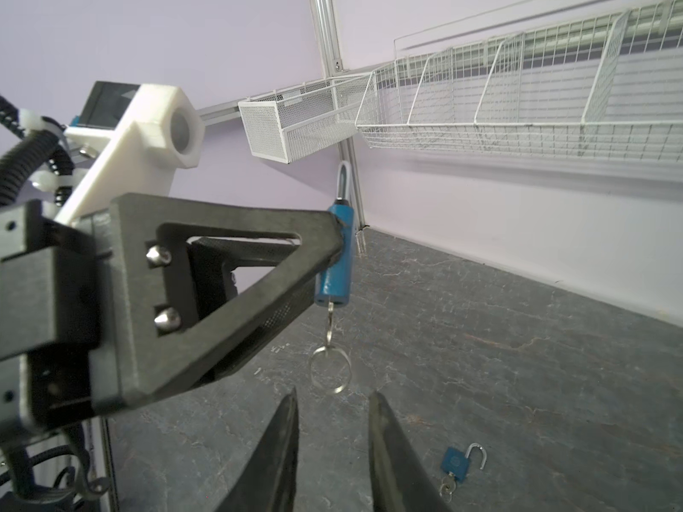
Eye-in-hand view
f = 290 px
> depth from camera for pixel (485, 57)
[1] 46.0cm
[2] 32.3cm
1
> What's the length of the vector from pixel (407, 267) to pixel (255, 306)?
[1] 31.6cm
[2] 117.3cm
[3] 60.9cm
3
> From pixel (434, 414), how far is pixel (109, 470)?
[1] 205.8cm
[2] 427.2cm
[3] 99.1cm
[4] 47.7cm
4
> Depth reading at pixel (434, 414)?
[1] 21.1cm
[2] 40.3cm
2
> Say the depth of pixel (255, 306).
[1] 9.7cm
[2] 6.5cm
1
